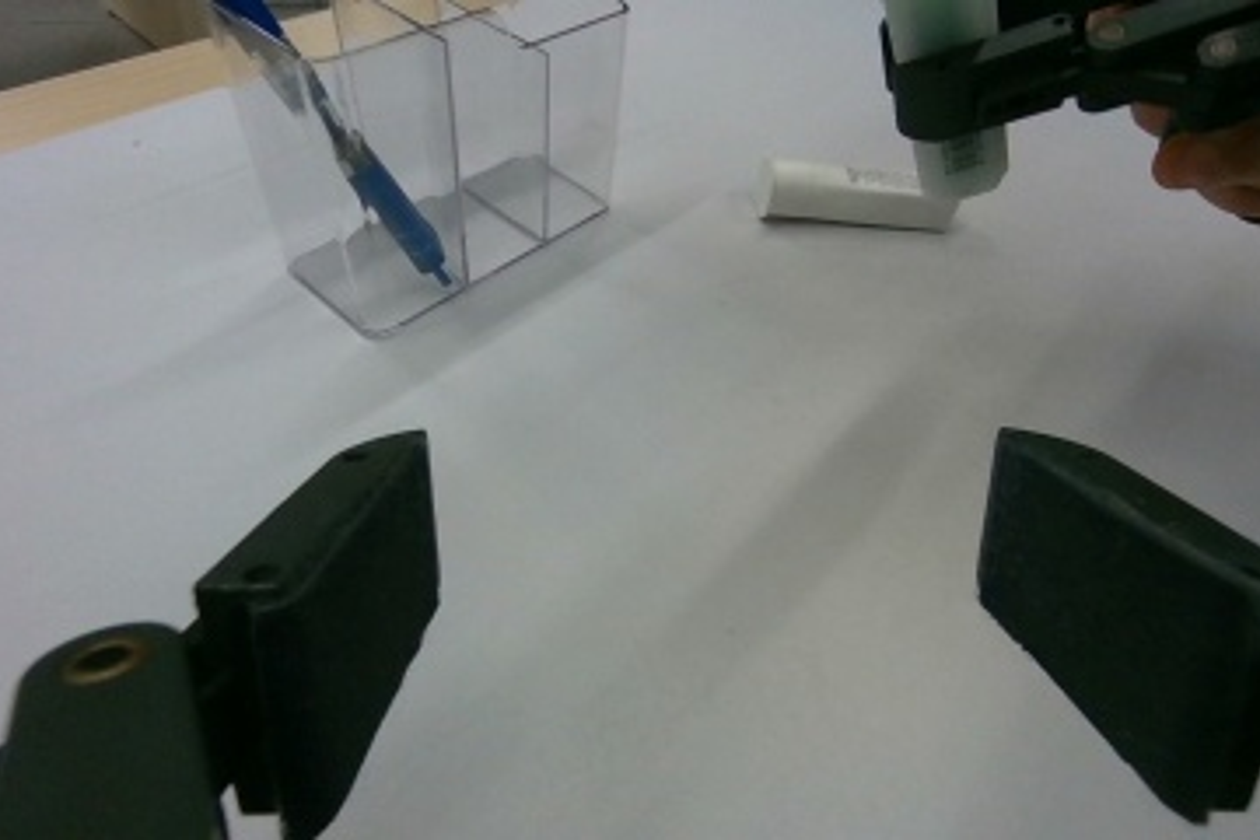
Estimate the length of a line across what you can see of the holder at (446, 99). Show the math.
True size ≈ 13.2 cm
Edge pixels: (260, 169), (610, 169)
Size in the image = 610 - 260 = 350 px
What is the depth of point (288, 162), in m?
0.24
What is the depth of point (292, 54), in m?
0.20
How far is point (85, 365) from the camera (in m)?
0.25
